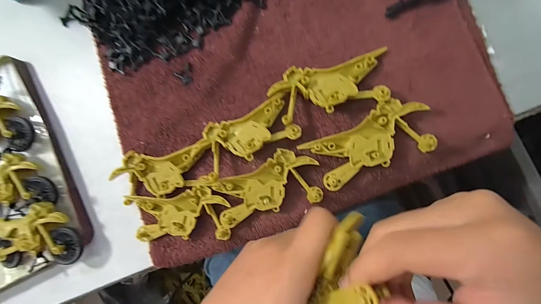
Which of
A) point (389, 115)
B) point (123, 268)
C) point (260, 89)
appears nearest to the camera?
point (389, 115)

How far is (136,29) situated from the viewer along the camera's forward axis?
0.812ft

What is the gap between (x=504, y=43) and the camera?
0.683 feet

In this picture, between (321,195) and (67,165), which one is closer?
(321,195)

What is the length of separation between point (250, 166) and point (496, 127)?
8.39 inches

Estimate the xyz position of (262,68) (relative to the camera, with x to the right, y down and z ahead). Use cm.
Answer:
(-0.8, -8.1, 23.8)

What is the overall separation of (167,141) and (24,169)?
0.502 ft

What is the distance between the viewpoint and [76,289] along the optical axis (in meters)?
0.274

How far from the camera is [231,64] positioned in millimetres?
240

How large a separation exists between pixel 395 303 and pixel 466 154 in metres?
0.162

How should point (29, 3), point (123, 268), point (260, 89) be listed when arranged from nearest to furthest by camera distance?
point (260, 89)
point (123, 268)
point (29, 3)

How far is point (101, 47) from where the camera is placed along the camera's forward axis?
0.861 feet

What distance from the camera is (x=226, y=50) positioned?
0.787 feet

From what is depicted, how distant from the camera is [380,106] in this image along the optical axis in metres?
0.212

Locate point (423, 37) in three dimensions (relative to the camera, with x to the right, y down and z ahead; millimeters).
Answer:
(133, -100, 217)

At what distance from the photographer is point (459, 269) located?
0.100m

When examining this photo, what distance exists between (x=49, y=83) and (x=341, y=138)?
0.333 metres

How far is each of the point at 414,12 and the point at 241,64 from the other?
160 millimetres

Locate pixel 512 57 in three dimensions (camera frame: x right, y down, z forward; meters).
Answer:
(0.202, -0.079, 0.208)

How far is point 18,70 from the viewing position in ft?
0.928

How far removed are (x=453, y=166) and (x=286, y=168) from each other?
14.9 centimetres

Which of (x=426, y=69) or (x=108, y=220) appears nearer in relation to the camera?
(x=426, y=69)

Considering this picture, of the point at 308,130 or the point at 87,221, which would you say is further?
the point at 87,221
